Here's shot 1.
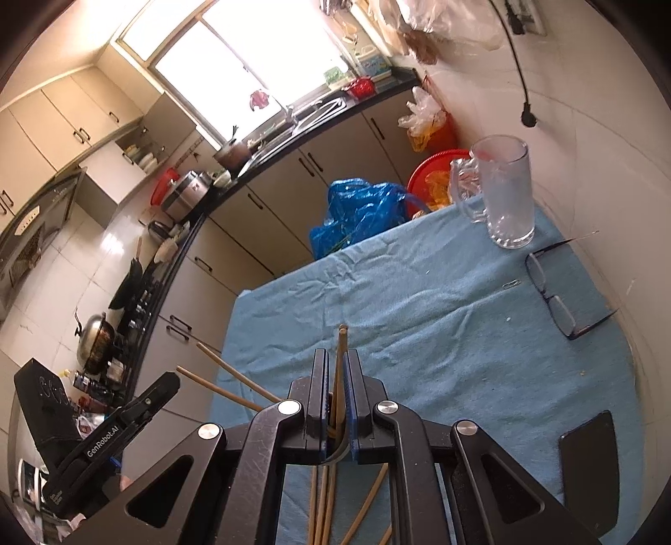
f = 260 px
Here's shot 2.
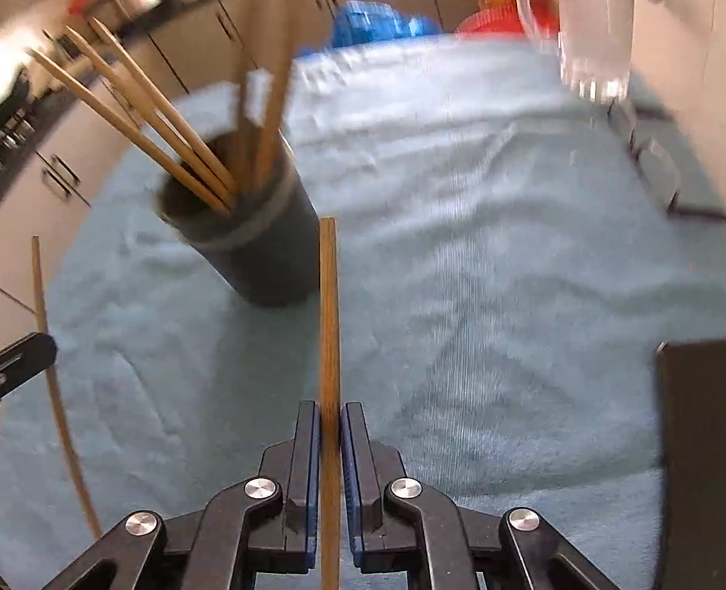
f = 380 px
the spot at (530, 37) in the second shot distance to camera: 0.38 metres
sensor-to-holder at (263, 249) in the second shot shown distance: 0.20 metres
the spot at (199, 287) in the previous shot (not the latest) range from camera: 1.24 metres
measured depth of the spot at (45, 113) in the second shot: 0.85 metres
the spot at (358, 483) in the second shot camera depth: 0.08 metres
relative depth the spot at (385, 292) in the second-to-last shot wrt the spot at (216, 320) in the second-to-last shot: -0.87 metres
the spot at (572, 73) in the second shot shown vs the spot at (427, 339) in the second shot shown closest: the spot at (427, 339) in the second shot shown
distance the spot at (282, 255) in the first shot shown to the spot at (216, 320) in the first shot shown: 0.66 metres
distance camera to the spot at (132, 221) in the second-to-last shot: 1.41 metres
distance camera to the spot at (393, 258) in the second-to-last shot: 0.43 metres
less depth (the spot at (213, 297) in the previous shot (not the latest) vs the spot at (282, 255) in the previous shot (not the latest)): the spot at (213, 297) in the previous shot (not the latest)
